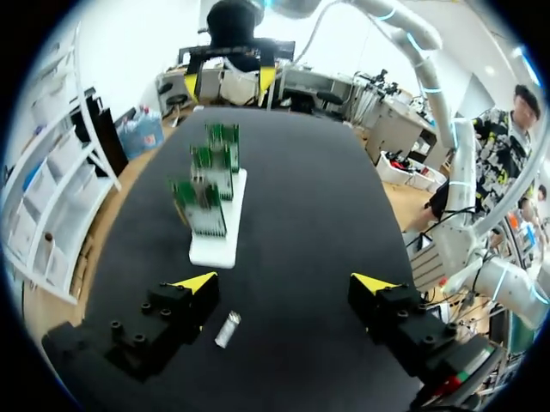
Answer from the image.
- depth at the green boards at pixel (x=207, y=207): 20.9 cm.
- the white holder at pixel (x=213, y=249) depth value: 28.9 cm.
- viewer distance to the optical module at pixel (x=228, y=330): 21.0 cm.
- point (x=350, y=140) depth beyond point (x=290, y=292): 34.0 cm.
